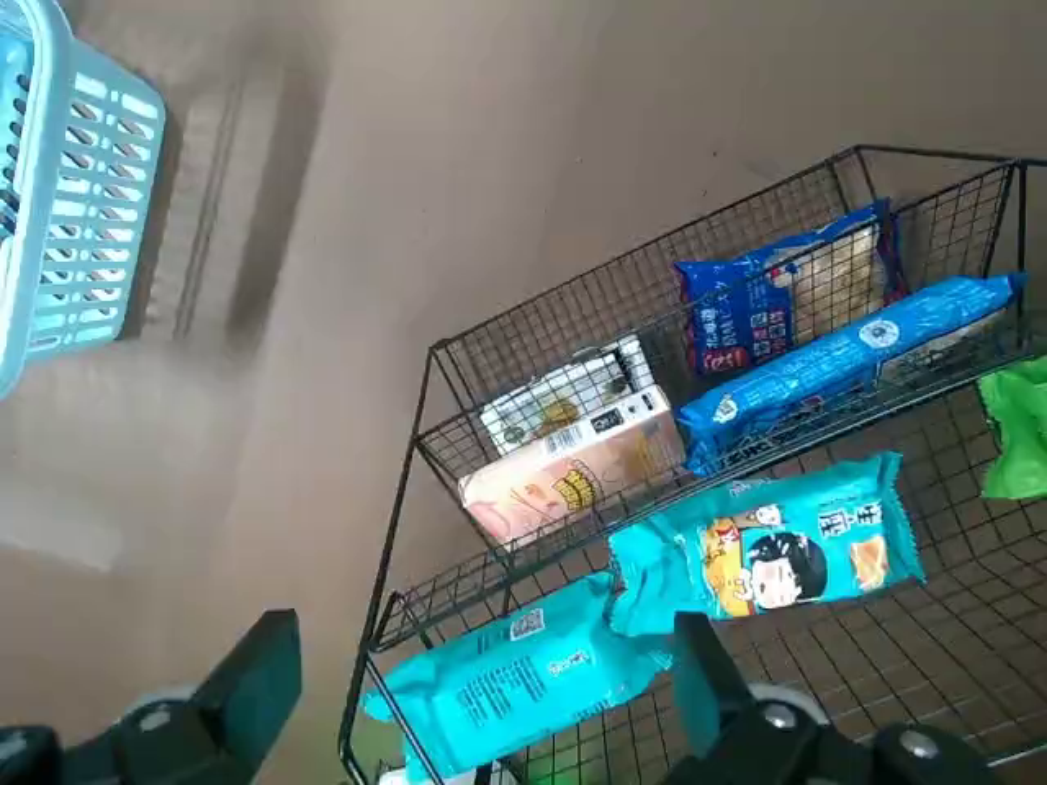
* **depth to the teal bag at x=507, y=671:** 25.6 cm
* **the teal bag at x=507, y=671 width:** 4.9 cm
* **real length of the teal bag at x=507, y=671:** 9.4 cm
